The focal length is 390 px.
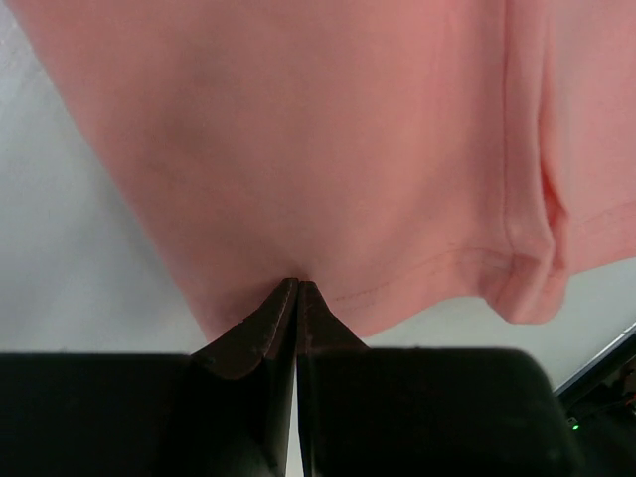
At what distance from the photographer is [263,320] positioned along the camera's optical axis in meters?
0.10

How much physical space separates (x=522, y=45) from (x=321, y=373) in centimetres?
13.4

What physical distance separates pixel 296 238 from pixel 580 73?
0.382ft

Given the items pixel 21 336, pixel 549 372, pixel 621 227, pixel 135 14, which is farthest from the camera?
pixel 549 372

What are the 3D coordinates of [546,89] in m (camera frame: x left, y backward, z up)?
(-0.079, -0.131, 0.053)

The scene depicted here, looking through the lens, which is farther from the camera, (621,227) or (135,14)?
(621,227)

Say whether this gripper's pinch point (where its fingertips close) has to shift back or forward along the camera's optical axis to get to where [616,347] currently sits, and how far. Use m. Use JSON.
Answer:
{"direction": "forward", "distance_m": 0.107}

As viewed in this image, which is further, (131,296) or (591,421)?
(591,421)

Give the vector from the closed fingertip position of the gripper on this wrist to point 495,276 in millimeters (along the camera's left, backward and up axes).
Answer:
(-82, -14, 3)

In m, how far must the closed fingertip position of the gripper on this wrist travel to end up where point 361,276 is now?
0.03

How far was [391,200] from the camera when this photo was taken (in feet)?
0.46

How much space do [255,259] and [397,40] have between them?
0.272ft

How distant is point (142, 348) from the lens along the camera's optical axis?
0.15 metres

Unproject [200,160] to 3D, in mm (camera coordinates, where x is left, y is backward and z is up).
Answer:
(34, -116, 25)

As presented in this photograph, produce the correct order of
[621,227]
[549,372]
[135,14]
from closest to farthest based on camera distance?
1. [135,14]
2. [621,227]
3. [549,372]

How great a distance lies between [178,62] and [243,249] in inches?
2.38

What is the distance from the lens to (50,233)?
0.385 feet

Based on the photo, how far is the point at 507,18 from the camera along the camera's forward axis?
0.12m

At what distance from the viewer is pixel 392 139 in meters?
0.13

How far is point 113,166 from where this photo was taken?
0.11 meters

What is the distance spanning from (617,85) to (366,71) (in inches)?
3.97

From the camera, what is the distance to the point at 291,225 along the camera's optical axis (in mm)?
134

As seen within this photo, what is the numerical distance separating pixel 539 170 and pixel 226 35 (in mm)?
117

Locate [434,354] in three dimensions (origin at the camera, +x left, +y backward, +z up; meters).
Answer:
(-0.011, -0.034, -0.010)

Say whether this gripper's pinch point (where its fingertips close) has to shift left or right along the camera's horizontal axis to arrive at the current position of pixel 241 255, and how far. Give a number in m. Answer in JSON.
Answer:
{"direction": "left", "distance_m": 0.019}

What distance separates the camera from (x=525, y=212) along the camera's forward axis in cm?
14.9

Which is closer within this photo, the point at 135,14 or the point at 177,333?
the point at 135,14
